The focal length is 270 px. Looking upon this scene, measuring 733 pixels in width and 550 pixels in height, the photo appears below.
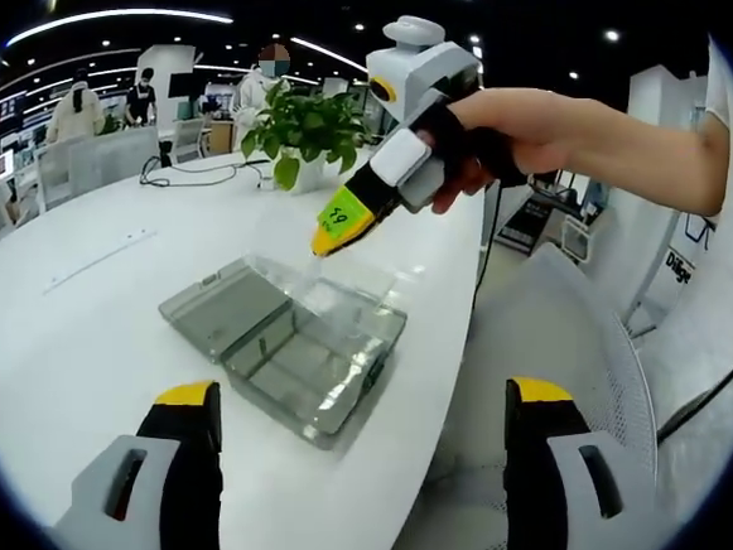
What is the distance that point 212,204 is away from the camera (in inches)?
21.24

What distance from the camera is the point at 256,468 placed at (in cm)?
15.4

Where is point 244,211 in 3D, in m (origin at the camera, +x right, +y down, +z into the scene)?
(-0.272, -0.141, 0.537)

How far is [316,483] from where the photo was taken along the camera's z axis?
0.156 m

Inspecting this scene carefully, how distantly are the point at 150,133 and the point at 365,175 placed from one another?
3.899 ft

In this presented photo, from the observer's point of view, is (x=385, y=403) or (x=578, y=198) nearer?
(x=385, y=403)

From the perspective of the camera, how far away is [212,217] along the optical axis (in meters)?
0.486

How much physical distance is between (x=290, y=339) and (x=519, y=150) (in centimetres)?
27.6

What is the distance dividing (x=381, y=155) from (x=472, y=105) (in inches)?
2.63

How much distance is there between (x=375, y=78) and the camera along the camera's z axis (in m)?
0.159

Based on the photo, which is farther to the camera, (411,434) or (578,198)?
(578,198)

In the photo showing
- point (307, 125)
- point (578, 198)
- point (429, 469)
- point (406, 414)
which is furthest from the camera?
point (578, 198)

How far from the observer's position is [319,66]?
419.9 cm

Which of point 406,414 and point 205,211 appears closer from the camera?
point 406,414

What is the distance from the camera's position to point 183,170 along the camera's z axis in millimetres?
759

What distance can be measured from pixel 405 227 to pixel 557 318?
42.8 cm

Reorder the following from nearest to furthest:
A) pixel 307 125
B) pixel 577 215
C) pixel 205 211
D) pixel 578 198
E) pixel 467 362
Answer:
pixel 467 362 < pixel 205 211 < pixel 307 125 < pixel 577 215 < pixel 578 198

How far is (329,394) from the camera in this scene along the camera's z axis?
229 millimetres

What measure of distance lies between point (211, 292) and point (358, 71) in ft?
19.792

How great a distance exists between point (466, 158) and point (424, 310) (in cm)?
23.0

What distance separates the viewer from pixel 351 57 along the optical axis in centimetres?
393.7

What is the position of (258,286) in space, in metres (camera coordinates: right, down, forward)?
(-0.131, 0.015, 0.303)

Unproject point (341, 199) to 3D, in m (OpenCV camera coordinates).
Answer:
(-0.015, -0.044, 0.153)
